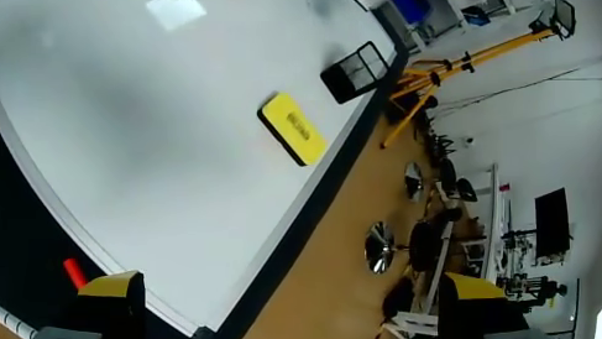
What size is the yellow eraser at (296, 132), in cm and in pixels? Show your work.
Physical span ≈ 11.1 cm
Opposite edges: (270, 101), (318, 159)
Span in the image = √((318 − 270)² + (159 − 101)²) = 75 px
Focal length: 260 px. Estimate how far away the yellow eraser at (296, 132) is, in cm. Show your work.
Depth = focal length × physical span / span in the image = 260 × 11.1 / 75 = 38.5 cm
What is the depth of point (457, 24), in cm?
175.7
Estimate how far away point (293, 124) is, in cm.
37.0
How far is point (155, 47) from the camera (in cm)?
28.5
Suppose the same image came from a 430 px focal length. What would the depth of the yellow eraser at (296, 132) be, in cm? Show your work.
Depth = focal length × physical span / span in the image = 430 × 11.1 / 75 = 63.6 cm
